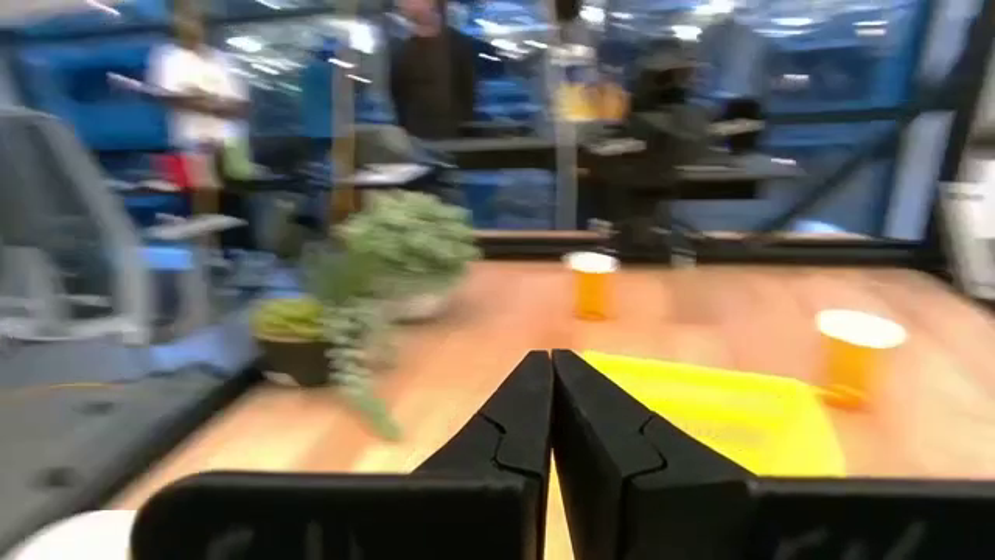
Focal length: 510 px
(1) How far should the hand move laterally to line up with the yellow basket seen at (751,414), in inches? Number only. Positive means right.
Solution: 6.3
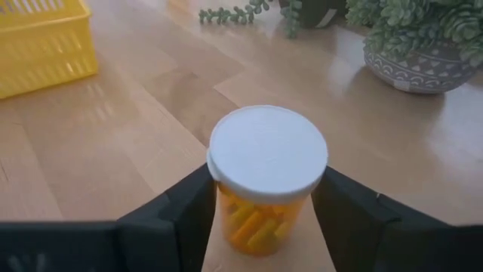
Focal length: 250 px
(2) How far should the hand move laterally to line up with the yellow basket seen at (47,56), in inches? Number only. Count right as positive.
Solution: -6.5
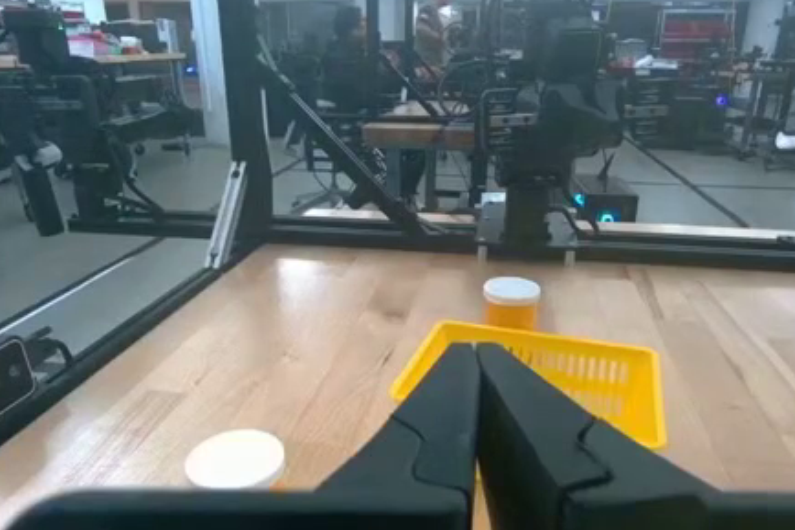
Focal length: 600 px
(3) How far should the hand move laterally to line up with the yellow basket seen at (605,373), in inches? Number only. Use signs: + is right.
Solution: 4.6
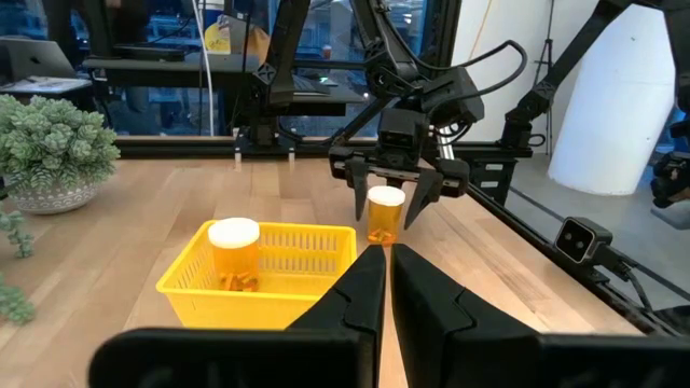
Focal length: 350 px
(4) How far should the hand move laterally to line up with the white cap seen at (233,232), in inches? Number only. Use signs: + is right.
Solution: -4.5
